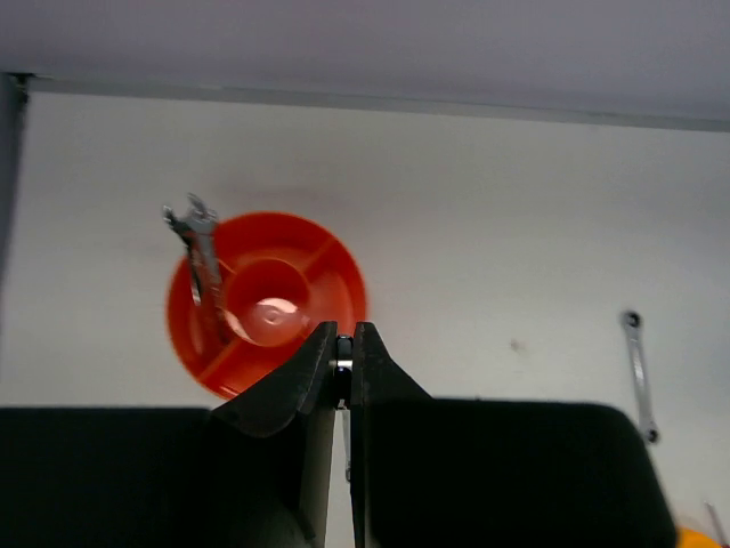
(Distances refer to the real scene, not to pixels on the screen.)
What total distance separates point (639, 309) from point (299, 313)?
375 millimetres

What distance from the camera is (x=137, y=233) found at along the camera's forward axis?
42.0 cm

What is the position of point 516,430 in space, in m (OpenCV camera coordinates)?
(0.011, 0.011, 0.033)

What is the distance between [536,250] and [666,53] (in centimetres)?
22.9

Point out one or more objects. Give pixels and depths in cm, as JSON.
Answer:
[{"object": "orange tub", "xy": [331, 257], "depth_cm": 35.8}, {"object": "leaning wrench", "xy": [203, 254], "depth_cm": 32.1}]

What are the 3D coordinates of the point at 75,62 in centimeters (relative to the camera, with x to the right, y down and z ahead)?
(-27.5, -21.1, 42.6)

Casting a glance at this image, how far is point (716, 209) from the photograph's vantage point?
52.6cm

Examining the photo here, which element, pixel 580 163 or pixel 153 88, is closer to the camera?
pixel 153 88

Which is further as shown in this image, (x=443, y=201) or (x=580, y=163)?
(x=580, y=163)

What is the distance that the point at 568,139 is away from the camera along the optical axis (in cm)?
51.4

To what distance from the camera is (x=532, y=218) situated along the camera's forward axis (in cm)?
48.6

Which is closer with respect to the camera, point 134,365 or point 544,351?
point 134,365

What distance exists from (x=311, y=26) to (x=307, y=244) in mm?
197

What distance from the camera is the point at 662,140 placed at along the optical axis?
0.534m

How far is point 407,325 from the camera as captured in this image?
1.448 feet

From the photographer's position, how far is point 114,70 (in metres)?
0.437

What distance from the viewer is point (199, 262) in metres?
0.323

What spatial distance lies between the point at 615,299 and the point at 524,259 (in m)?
0.112
